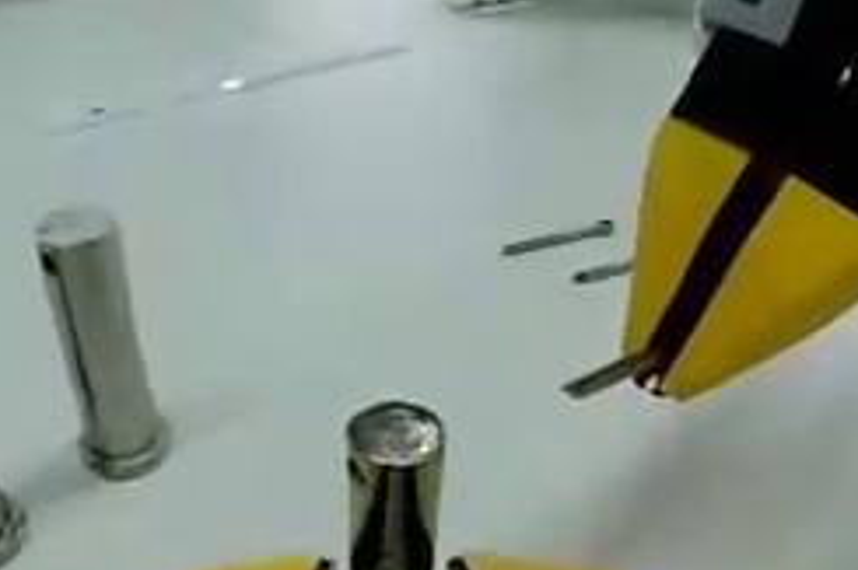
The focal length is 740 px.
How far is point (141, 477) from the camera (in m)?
0.171
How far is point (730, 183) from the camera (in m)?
0.122
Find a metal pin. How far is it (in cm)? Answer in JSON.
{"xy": [393, 438], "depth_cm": 9.9}
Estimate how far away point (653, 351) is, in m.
0.128
